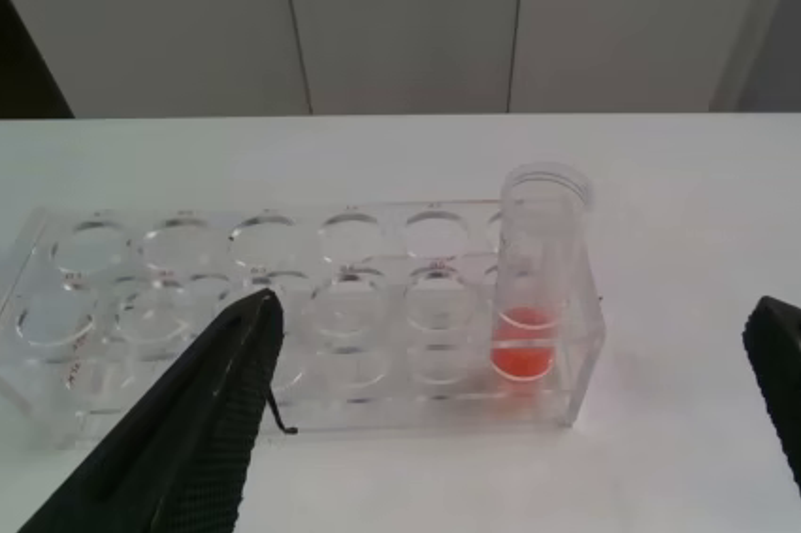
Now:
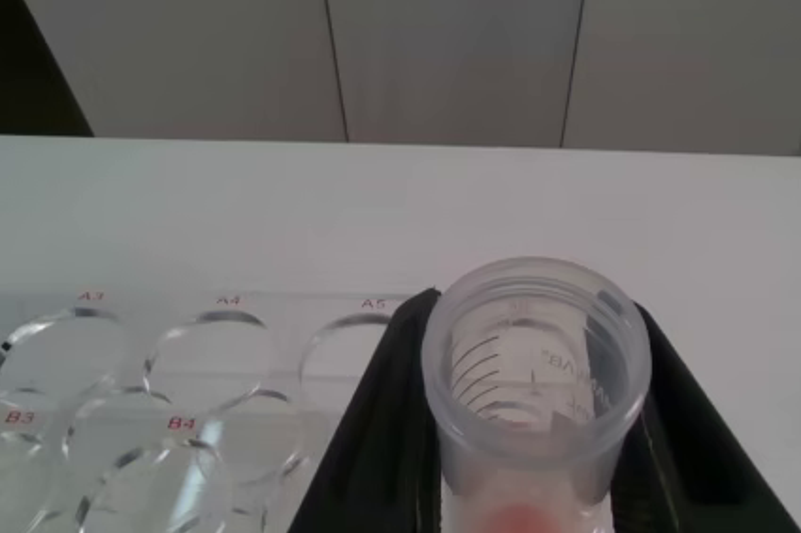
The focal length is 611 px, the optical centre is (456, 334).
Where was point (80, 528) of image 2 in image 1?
hidden
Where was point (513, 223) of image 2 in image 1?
[473, 166]
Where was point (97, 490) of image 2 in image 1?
hidden
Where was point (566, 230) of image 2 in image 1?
[509, 169]
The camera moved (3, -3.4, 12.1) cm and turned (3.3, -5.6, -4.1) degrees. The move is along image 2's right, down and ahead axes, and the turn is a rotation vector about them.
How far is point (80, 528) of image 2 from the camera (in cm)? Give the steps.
Match in image 1: hidden, so can't triangulate
Estimated depth ≈ 17.9 cm
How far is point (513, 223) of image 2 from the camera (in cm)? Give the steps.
Match in image 1: (473, 166)
Lens distortion: small
Corrected for the turn = (473, 166) rotated by (-3.3, 5.6, 4.1) degrees = (543, 206)
Disparity in x = 543 - 513 = 30 px
Pixels from centre = 543 - 456 = 87 px
Depth = (focal length * move right - pixels from centre * move ahead) / disparity = (611 * 3 - 87 * 12.1) / 30 = (1833 - 1052.7) / 30 = 780.3 / 30 = 26.0 cm
